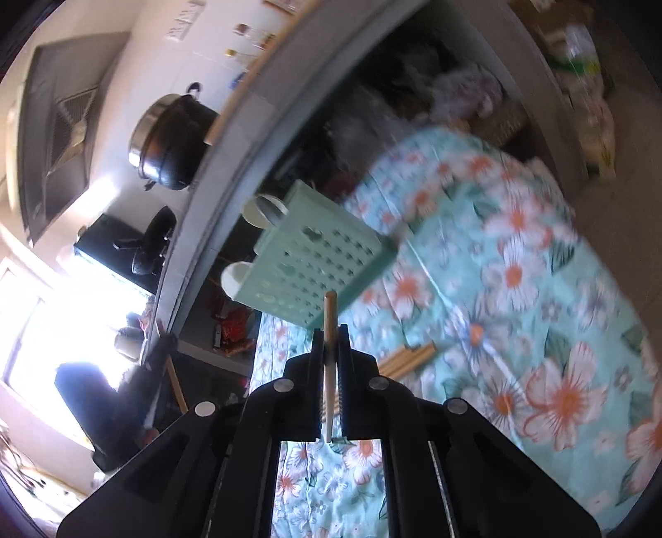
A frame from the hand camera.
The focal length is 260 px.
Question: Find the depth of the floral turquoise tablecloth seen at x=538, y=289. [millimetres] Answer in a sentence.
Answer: Looking through the camera, the floral turquoise tablecloth seen at x=538, y=289 is about 148 millimetres away.

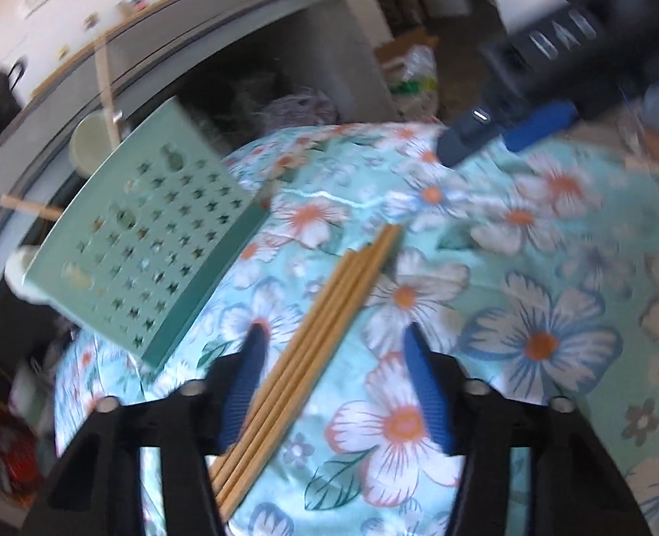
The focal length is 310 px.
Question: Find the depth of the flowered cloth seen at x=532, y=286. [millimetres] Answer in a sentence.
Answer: Looking through the camera, the flowered cloth seen at x=532, y=286 is about 127 millimetres away.

